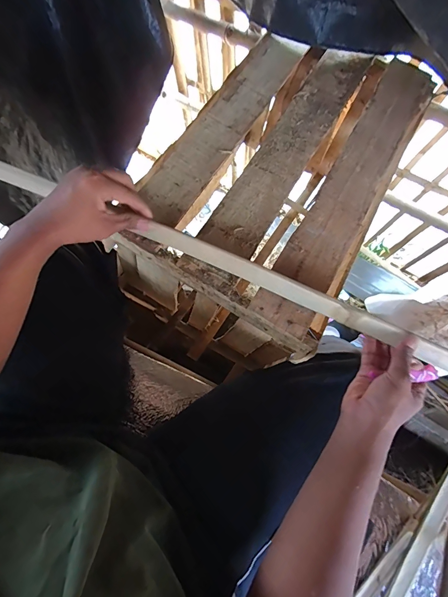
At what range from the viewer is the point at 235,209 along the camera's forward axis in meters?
0.511

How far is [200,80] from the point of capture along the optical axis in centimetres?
105.0

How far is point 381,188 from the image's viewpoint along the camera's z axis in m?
0.563

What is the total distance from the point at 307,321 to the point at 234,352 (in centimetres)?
31.2

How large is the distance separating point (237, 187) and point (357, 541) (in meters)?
0.473

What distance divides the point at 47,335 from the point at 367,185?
0.604 metres

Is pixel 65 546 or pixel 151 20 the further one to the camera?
pixel 151 20

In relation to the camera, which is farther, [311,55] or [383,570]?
[311,55]

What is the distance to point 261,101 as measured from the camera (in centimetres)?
59.5

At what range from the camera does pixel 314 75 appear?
24.25 inches

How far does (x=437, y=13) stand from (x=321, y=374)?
475 mm

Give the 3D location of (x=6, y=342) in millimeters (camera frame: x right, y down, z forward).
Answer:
(-242, 48, 372)

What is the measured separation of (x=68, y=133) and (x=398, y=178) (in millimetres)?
947

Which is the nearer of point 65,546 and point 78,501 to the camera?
point 65,546

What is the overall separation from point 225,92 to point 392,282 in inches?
36.05

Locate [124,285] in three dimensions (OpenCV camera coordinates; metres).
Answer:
(-0.223, -0.029, 0.752)

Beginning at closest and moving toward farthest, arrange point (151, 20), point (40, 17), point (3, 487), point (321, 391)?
point (3, 487)
point (321, 391)
point (151, 20)
point (40, 17)

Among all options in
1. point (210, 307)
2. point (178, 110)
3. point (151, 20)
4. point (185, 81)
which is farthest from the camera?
point (178, 110)

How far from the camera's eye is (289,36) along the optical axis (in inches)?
24.91

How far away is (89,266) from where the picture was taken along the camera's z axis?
1.960 feet

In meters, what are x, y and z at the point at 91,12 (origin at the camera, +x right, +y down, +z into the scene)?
(-0.313, -0.672, 0.784)

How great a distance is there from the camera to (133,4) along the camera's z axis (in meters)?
0.684

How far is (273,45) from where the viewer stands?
634mm
